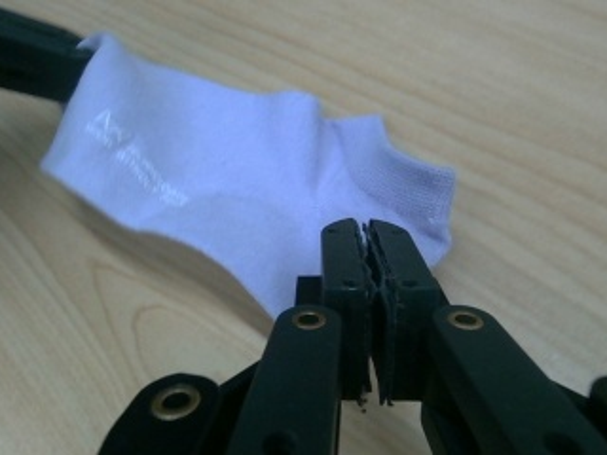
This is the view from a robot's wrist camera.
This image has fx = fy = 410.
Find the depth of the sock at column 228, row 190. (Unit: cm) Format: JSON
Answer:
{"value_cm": 14.9}
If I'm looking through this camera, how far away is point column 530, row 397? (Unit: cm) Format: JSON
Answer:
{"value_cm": 5.2}
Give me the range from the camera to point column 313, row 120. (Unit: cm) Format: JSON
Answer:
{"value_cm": 15.9}
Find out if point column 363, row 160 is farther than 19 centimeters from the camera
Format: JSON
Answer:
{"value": false}
